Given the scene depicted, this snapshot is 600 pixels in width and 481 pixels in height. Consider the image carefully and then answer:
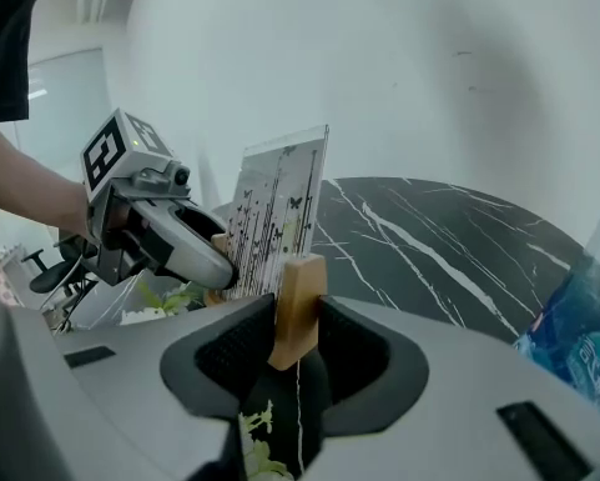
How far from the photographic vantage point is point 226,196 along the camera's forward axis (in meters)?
1.017

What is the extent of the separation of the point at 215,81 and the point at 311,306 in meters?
0.955

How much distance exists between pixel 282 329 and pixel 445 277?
0.179 m

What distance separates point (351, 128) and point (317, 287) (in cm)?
46.8

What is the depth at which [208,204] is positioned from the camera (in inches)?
48.47

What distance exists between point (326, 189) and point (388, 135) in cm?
20.9

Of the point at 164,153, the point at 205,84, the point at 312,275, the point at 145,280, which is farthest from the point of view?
the point at 205,84

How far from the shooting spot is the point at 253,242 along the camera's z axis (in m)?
0.124

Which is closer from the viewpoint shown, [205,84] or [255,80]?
[255,80]

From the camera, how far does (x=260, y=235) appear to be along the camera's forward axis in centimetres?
12.0

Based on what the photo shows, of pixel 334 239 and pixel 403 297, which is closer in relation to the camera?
pixel 403 297

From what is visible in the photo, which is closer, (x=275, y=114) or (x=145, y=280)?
(x=145, y=280)

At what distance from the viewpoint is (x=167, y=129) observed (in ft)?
3.682

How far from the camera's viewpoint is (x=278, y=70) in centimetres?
43.9

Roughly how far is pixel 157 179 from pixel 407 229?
1.044ft

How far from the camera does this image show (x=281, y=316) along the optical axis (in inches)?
4.51

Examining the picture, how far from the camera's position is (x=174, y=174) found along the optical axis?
6.39 inches

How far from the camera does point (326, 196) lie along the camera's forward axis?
41.9 centimetres

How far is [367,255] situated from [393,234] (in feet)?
0.201

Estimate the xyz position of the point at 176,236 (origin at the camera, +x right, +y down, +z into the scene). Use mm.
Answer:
(-86, 0, 118)

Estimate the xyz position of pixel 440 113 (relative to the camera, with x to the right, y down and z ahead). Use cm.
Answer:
(31.1, -26.2, 29.2)

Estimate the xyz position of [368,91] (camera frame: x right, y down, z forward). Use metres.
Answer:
(0.170, -0.352, 0.353)

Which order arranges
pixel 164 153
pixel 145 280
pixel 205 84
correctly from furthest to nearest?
1. pixel 205 84
2. pixel 145 280
3. pixel 164 153
